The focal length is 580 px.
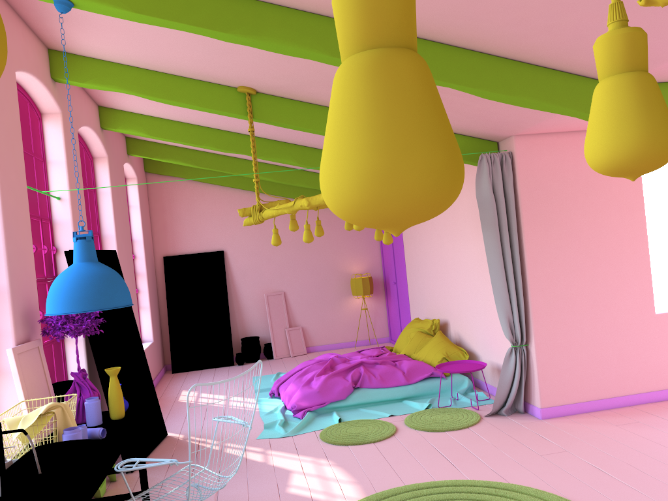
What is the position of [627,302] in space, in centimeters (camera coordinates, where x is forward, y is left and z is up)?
(612, -310, -48)

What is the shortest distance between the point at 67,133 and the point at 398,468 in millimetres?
4600

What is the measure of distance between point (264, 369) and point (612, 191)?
21.2 ft

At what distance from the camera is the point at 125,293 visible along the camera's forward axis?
3.68 metres

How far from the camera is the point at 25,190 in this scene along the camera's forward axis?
4539mm

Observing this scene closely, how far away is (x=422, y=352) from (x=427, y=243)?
1.88m

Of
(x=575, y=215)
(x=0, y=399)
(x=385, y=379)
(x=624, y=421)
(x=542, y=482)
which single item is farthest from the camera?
(x=385, y=379)

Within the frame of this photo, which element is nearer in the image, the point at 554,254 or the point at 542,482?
the point at 542,482

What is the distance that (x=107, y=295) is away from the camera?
355 centimetres

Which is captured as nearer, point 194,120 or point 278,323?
point 194,120

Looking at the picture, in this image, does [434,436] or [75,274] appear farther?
[434,436]

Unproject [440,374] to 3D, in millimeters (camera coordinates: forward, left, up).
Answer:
(7326, -1342, -1481)

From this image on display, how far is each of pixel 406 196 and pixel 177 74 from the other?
582 cm

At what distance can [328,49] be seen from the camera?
3.91 meters

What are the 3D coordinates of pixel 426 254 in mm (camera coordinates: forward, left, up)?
(9025, -1450, 38)

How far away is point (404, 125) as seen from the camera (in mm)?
364

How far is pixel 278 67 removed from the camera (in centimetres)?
505

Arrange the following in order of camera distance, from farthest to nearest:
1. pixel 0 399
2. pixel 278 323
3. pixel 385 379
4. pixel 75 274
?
pixel 278 323 → pixel 385 379 → pixel 0 399 → pixel 75 274

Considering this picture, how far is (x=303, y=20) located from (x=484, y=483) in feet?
11.8

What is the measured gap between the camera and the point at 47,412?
3561 mm

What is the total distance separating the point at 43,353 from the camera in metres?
4.33

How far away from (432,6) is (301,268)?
8338 millimetres

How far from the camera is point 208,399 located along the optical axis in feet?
27.4
